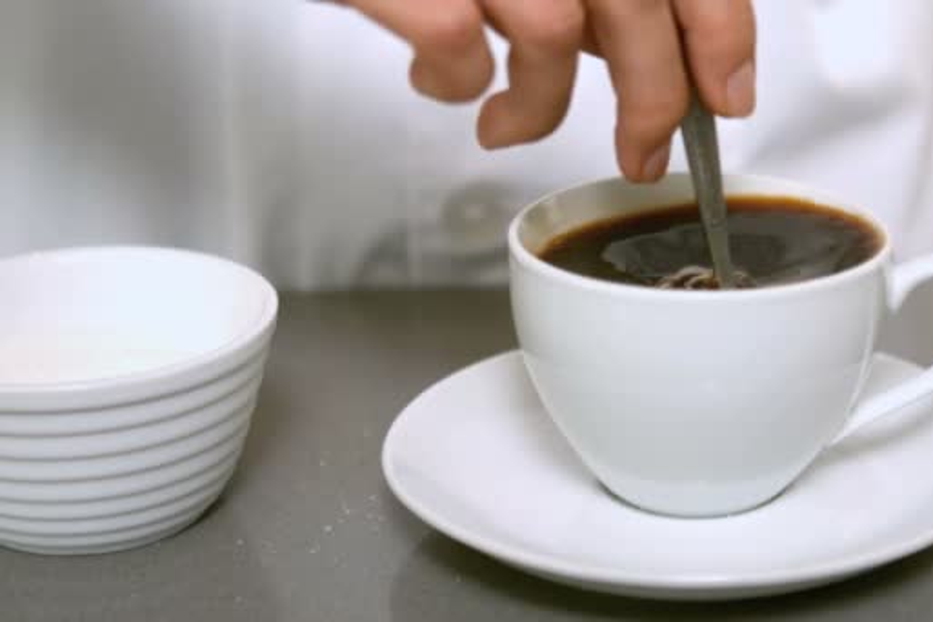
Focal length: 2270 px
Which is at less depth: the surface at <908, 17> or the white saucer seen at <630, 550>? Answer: The white saucer seen at <630, 550> is closer to the camera.
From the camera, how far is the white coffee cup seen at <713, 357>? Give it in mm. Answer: Around 503 millimetres.
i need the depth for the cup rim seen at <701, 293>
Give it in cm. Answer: Maybe 49.7 centimetres.
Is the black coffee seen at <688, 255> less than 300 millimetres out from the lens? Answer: no
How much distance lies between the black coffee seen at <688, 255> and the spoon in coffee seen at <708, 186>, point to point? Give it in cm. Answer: It comes to 2.1 centimetres.
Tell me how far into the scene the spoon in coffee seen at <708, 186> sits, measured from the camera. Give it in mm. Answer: Close to 539 millimetres.
